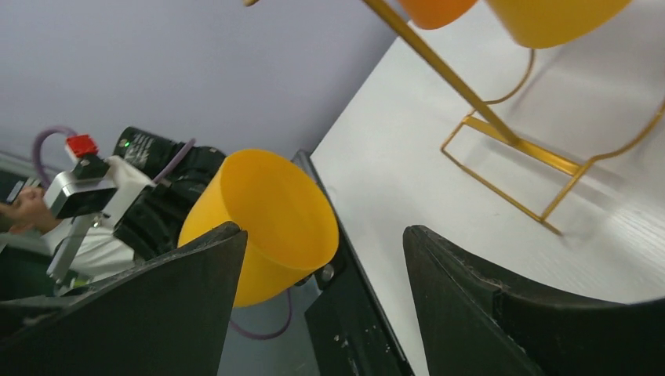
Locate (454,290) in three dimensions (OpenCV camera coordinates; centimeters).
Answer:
(3.3, 2.7, 8.8)

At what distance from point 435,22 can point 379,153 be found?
0.313 m

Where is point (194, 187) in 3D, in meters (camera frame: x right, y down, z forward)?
(-0.138, 0.001, 0.342)

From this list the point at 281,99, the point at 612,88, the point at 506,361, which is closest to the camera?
the point at 506,361

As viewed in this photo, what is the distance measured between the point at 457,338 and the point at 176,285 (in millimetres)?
72

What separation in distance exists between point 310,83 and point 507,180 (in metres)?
0.505

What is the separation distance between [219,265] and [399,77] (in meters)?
0.605

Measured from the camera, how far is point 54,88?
0.626 meters

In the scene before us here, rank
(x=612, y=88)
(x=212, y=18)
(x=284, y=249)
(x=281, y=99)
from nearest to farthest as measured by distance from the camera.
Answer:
(x=284, y=249) < (x=612, y=88) < (x=212, y=18) < (x=281, y=99)

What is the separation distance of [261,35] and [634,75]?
59.6 cm

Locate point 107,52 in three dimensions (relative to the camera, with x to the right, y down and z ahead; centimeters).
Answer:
(-41.3, -25.0, 62.0)

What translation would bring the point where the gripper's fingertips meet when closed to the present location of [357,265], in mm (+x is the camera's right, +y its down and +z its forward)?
(45, 106, 380)

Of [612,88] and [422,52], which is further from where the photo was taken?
[612,88]

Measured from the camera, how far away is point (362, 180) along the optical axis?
0.608 m

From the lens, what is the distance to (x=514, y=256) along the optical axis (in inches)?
13.84

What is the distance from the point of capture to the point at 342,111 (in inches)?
32.49

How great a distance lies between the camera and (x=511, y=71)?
444 mm

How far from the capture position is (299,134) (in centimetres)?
82.8

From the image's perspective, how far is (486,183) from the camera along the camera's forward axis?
40.6 cm

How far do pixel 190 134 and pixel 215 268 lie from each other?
2.347 ft

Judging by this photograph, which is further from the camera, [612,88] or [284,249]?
[612,88]

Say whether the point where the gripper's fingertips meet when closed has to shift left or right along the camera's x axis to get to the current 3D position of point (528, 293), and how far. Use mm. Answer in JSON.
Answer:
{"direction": "right", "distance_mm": 43}

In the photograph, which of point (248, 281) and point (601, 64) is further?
point (601, 64)

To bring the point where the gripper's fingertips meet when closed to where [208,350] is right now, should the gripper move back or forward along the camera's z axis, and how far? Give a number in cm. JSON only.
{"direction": "back", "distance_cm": 4.7}

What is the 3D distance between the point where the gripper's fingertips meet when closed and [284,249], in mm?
68

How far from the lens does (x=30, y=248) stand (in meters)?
2.563

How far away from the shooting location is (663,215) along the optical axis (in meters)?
0.272
